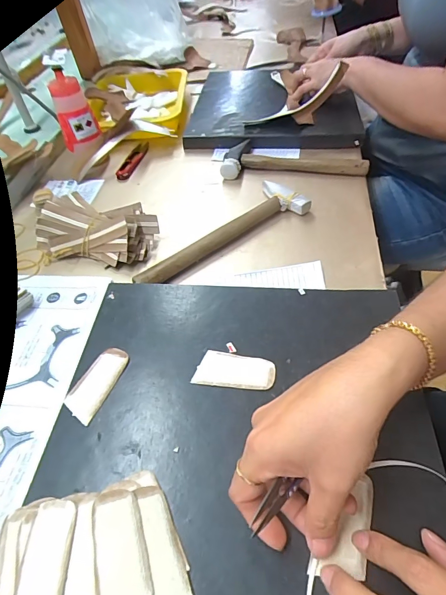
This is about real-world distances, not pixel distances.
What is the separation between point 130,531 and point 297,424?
0.435ft

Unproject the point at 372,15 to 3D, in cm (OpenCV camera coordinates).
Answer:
(47.8, -89.8, 115.1)

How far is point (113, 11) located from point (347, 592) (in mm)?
1021

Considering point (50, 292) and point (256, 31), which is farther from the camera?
point (256, 31)

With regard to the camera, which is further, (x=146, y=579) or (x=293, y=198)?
(x=293, y=198)

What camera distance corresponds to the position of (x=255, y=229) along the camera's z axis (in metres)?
0.469

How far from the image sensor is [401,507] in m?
0.247

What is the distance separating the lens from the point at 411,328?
0.734 feet

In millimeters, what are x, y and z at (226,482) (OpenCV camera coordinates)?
(2, 136, 265)

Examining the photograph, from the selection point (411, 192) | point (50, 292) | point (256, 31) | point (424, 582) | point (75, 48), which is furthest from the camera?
point (256, 31)

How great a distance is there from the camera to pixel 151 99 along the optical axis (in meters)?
0.729

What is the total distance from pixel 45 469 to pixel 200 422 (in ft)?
0.404

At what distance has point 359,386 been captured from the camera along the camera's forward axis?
203 mm

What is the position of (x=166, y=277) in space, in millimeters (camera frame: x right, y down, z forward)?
(-65, -23, 416)

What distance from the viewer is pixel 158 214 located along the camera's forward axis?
1.833 ft

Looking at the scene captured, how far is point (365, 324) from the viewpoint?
0.340 metres

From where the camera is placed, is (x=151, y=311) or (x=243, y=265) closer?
(x=151, y=311)

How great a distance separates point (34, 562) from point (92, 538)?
0.037 meters

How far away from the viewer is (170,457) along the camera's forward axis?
0.279 metres

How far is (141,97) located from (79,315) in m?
0.556

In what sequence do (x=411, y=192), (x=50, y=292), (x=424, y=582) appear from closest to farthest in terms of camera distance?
(x=424, y=582)
(x=50, y=292)
(x=411, y=192)

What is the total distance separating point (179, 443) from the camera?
28.5cm

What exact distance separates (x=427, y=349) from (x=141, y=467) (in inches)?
8.59
